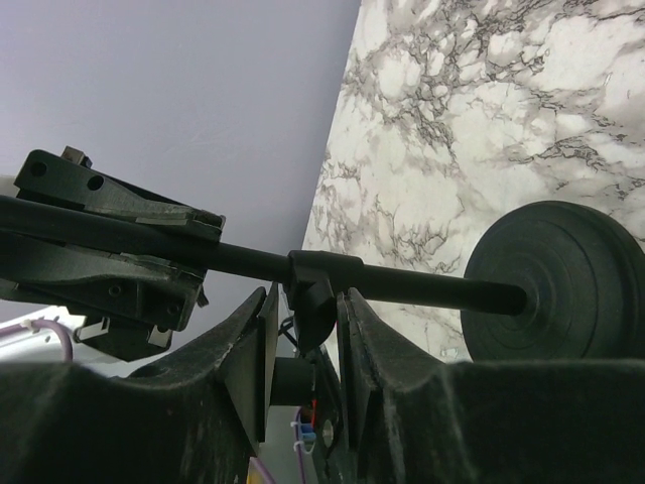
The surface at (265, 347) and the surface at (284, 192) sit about 61.9 cm from each other.
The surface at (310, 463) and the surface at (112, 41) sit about 66.1 cm from each other.
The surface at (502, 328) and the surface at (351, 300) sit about 13.2 cm from each other.
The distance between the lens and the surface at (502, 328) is 21.8 cm.
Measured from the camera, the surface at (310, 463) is 51.9 cm away.
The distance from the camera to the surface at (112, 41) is 57.6 cm.
